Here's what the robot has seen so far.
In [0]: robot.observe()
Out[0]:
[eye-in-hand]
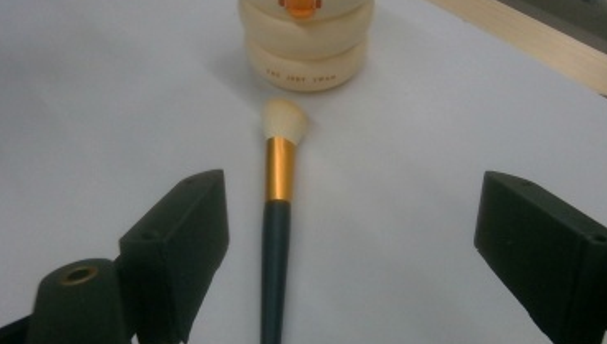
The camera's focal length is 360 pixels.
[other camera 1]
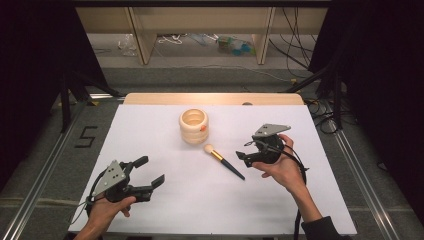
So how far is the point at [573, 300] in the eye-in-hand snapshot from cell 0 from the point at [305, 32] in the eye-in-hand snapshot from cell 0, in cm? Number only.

21.4

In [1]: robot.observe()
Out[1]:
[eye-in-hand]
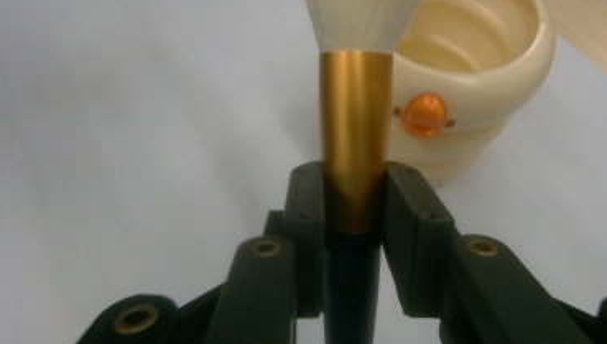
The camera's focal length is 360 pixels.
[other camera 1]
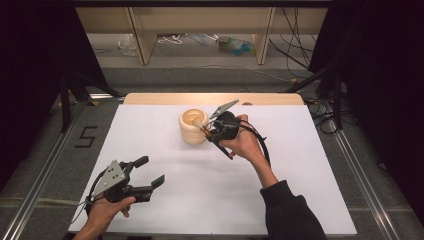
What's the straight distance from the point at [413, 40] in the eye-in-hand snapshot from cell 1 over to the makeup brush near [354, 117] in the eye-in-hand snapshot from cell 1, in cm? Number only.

16.4

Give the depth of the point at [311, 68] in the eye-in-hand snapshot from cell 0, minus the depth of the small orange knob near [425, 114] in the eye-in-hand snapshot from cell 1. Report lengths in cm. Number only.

12.0

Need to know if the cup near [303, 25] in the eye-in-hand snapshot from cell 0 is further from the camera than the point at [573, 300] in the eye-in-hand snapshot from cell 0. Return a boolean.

True

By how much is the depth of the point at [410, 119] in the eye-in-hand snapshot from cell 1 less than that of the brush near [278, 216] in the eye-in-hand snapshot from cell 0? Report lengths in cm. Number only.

6.6

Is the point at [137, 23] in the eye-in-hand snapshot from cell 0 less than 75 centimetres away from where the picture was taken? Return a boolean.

True

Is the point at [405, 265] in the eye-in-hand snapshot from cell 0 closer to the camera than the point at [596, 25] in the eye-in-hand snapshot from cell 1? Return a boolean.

True

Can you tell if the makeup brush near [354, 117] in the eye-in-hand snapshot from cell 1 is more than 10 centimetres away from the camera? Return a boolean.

False

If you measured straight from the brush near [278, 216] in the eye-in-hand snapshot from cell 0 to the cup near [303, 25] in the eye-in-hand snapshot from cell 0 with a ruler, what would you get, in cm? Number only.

12.6

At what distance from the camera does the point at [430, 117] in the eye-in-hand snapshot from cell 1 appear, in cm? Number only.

14.3

